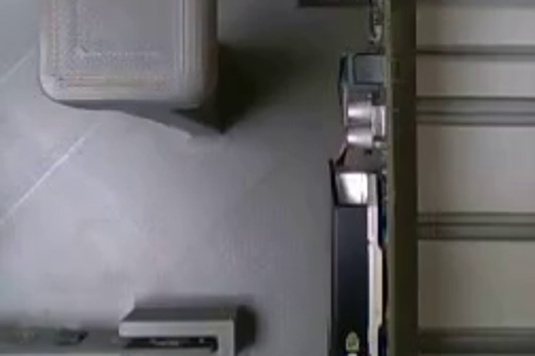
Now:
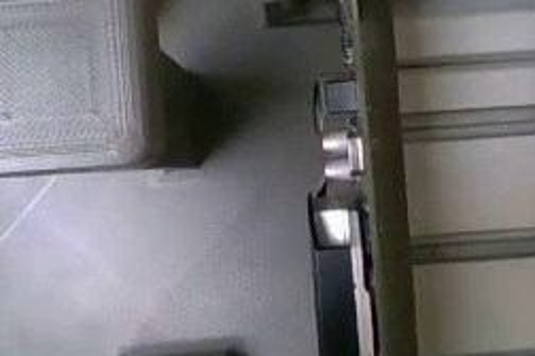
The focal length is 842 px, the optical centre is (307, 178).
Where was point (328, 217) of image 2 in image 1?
[347, 179]
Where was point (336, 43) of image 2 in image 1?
[364, 23]
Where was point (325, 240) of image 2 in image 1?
[344, 199]
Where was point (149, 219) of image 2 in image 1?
[174, 178]
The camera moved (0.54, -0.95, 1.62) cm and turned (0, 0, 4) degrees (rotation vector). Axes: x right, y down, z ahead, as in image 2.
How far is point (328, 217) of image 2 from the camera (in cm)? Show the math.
Same point in image 1: (347, 179)
Lens distortion: small
Without the rotation = (347, 179) rotated by (0, 0, -4) degrees = (347, 176)
Shift in y = 176 − 217 = -41 px
Pixels from centre = 176 − 178 = -2 px
Depth = (focal length × move down − pixels from centre × move ahead) / shift = (842 × (-0.95) − (-2) × 1.62) / (-41) = (-799.9 − (-3.24)) / (-41) = -796.66 / (-41) = 19.4 cm
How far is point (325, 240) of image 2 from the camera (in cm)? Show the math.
Same point in image 1: (344, 199)
Lens distortion: small
Without the rotation = (344, 199) rotated by (0, 0, -4) degrees = (345, 196)
Shift in y = 196 − 240 = -44 px
Pixels from centre = 196 − 178 = 18 px
Depth = (focal length × move down − pixels from centre × move ahead) / shift = (842 × (-0.95) − 18 × 1.62) / (-44) = (-799.9 − 29.16) / (-44) = -829.06 / (-44) = 18.8 cm
